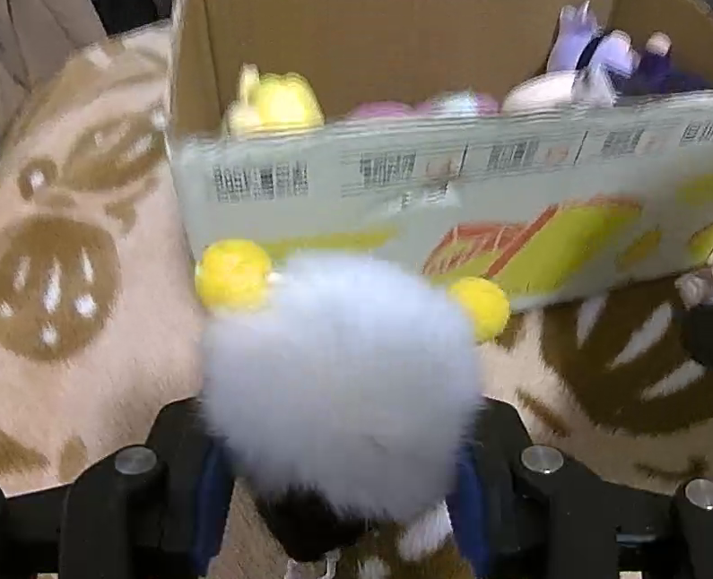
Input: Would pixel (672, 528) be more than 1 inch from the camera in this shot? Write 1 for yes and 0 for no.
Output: 1
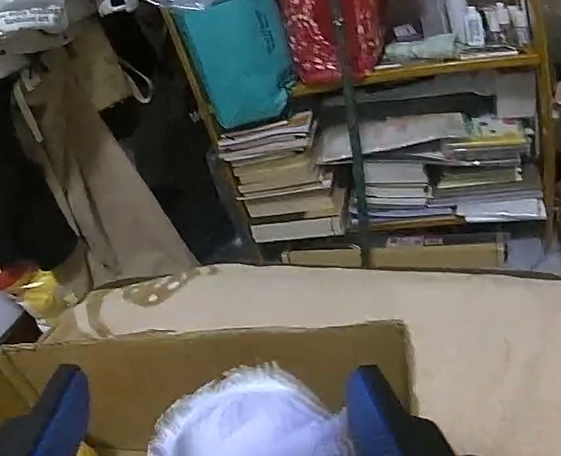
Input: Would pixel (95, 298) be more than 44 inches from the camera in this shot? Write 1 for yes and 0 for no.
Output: 0
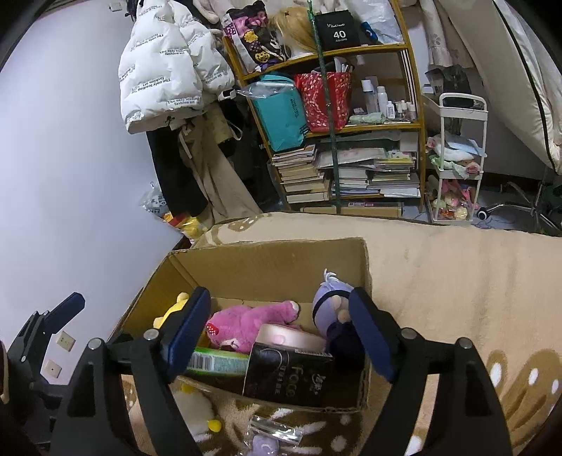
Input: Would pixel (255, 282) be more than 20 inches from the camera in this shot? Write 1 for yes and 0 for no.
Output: 0
